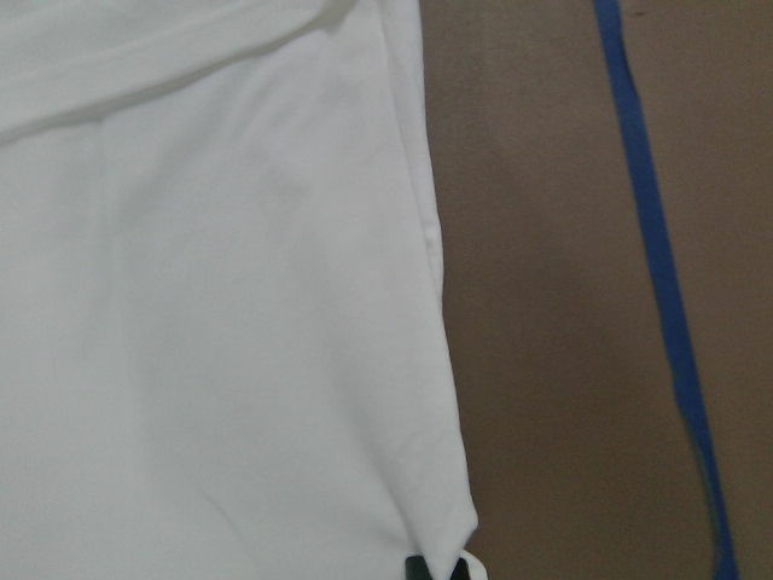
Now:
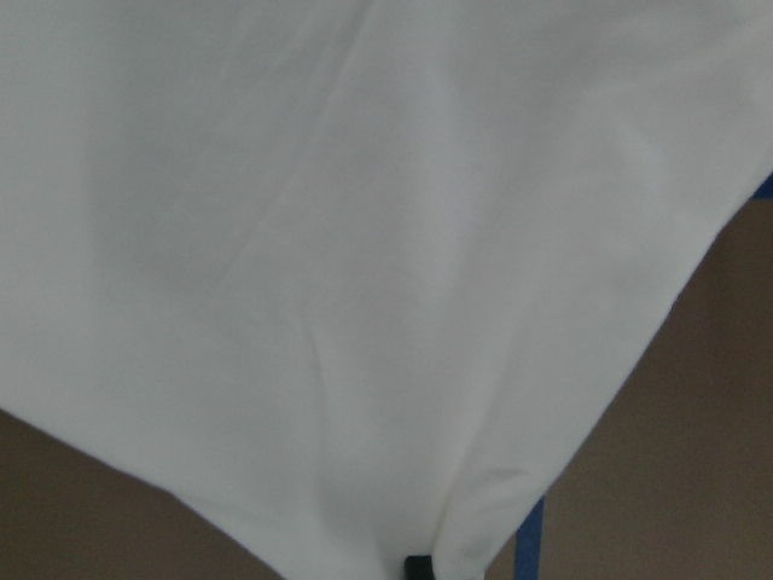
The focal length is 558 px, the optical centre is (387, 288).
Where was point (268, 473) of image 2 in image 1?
out of view
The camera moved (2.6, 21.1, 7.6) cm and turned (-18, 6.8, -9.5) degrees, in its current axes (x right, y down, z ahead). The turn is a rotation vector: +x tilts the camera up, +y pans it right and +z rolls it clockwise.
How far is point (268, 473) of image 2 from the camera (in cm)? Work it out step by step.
In image 1: out of view, so can't triangulate
Depth by eye ≈ 20.4 cm
